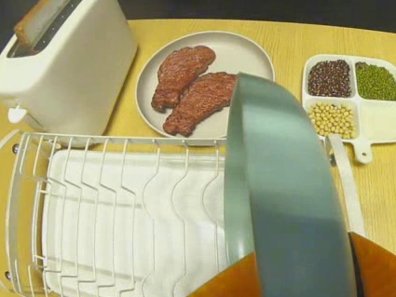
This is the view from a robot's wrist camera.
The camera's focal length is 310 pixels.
[request] Between the white dish rack at <92, 219> and the spot at pixel <392, 144>, how far is it?
[reply] 41.7 centimetres
[request] Depth to the white dish rack at <92, 219>, please.
[reply] 37.4 centimetres
[request] Estimate the distance from the camera to the spot at pixel <172, 221>.
[reply] 35.1 centimetres
[request] What's the z-distance of the spot at pixel <131, 231> from the camera?
[reply] 35.6 centimetres
[request] What is the Euclidean distance between the spot at pixel <382, 49> and the spot at pixel <132, 126>?
[reply] 43.6 centimetres
[request] How much is the distance from the spot at pixel <229, 51> to the spot at pixel <193, 100>?
[reply] 12.3 centimetres
[request] Find the distance between the spot at pixel <392, 144> and the camera.
[reply] 34.8 centimetres
